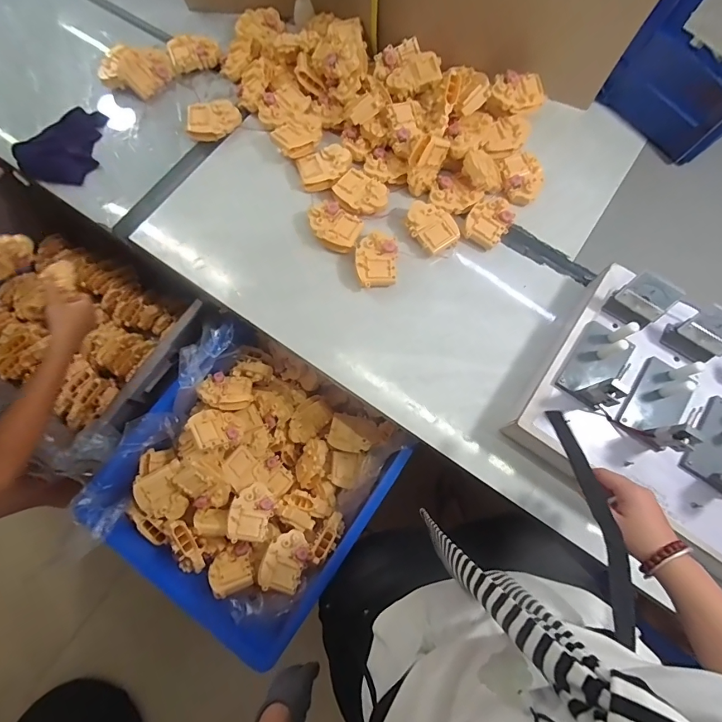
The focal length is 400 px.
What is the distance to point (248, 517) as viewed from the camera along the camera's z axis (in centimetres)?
68.0

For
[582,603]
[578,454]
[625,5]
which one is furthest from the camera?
[625,5]

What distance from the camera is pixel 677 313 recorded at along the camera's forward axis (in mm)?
603

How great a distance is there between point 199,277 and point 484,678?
25.56 inches

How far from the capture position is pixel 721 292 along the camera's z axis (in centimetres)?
79.7

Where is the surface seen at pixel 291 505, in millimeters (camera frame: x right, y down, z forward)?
(-125, 261, 719)

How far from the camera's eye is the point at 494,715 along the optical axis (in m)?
0.219

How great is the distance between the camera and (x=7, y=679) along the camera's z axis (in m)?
1.147

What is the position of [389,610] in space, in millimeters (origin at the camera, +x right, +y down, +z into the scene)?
(31, 266, 426)

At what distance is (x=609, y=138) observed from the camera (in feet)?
2.532

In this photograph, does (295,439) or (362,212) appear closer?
(362,212)

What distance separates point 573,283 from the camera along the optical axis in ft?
2.295

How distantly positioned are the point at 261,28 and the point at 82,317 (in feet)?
2.233

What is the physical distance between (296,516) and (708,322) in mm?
691

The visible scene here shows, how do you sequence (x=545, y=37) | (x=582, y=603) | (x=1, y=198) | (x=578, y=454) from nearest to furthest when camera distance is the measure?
1. (x=582, y=603)
2. (x=578, y=454)
3. (x=545, y=37)
4. (x=1, y=198)

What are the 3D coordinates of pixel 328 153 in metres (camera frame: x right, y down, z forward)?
(-0.059, -0.375, 0.718)

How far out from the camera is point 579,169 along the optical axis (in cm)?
78.1

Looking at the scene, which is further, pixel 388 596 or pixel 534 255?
pixel 534 255

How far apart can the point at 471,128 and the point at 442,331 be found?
368 mm

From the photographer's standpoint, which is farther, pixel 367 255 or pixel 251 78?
pixel 251 78

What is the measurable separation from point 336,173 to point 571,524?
68.7 cm

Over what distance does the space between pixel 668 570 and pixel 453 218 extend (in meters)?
0.581

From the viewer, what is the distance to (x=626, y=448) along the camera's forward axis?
21.77 inches
